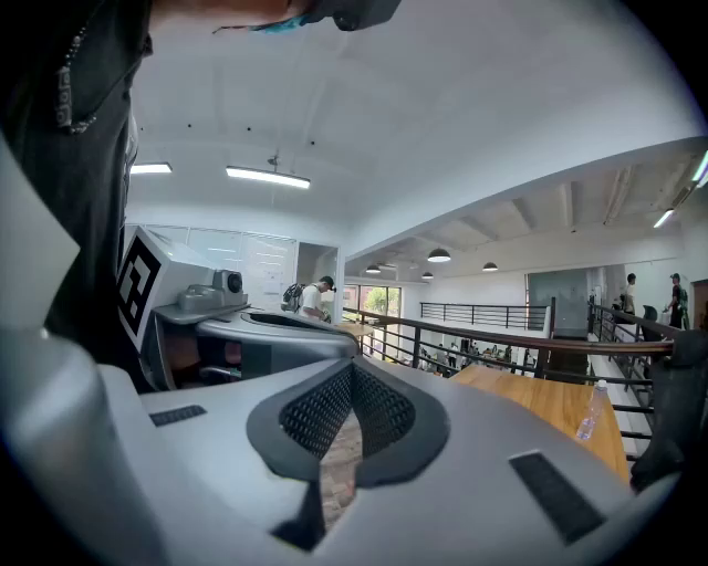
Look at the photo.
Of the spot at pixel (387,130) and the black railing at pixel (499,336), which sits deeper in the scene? spot at pixel (387,130)
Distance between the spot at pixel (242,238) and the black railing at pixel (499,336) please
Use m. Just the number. 3.94
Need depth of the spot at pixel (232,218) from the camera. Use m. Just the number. 2.74
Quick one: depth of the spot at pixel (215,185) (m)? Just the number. 2.55
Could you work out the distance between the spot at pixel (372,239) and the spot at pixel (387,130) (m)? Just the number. 1.79
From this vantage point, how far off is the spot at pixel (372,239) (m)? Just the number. 2.86
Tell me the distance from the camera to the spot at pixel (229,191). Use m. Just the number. 2.70
